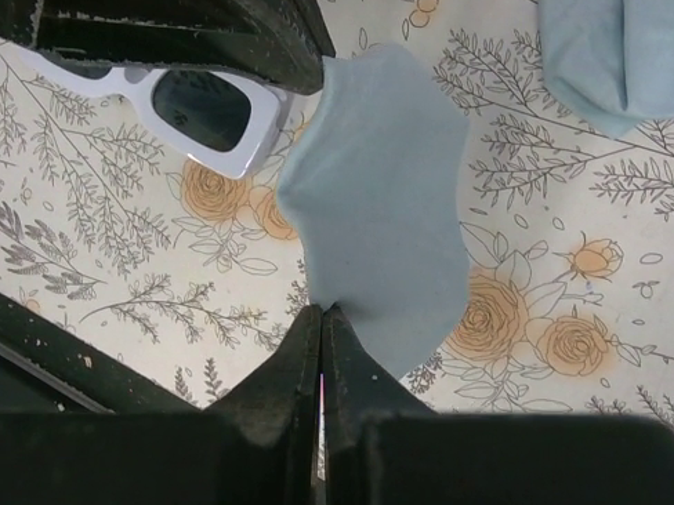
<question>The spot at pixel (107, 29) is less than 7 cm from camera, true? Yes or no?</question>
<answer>no</answer>
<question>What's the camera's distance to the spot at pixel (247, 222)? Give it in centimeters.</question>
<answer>approx. 27.5 cm</answer>
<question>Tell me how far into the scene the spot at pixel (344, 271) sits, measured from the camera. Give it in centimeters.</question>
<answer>approx. 15.3 cm</answer>
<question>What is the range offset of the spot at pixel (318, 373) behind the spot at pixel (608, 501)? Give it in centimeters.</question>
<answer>approx. 7.1 cm</answer>
